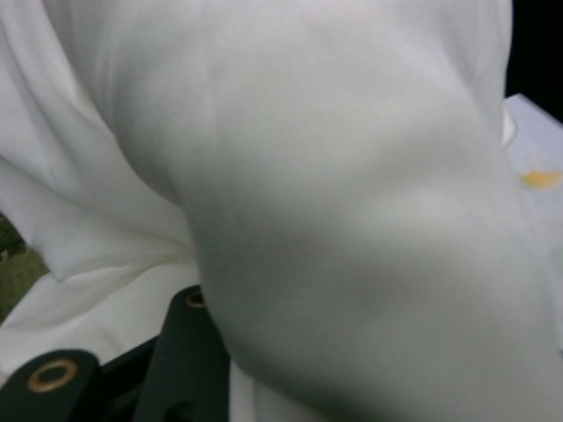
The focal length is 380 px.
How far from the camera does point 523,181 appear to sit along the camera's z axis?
506 mm

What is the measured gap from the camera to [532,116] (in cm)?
60.1

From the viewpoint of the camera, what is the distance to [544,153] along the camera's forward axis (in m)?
0.546

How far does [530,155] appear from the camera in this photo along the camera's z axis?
542 mm

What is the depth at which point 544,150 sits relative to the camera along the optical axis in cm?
55.2

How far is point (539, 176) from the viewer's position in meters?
0.515

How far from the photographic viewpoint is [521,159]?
1.753 ft
